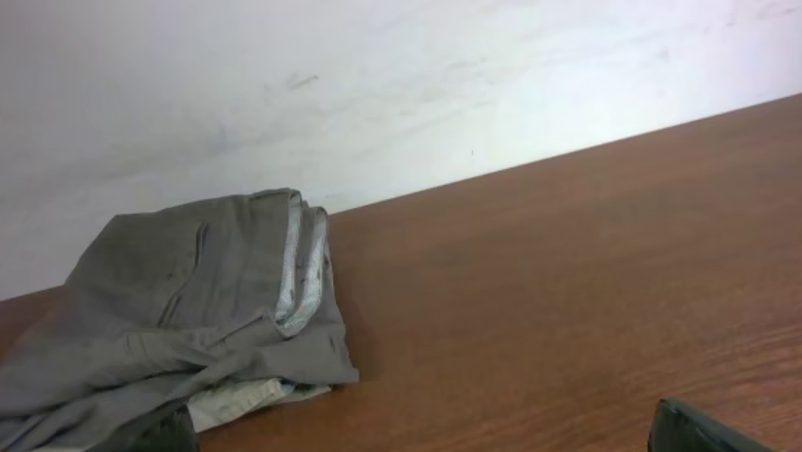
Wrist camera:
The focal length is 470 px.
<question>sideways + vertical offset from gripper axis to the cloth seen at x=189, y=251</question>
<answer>left by 232 mm; down by 119 mm</answer>
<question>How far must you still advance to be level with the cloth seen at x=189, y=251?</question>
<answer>338 mm</answer>
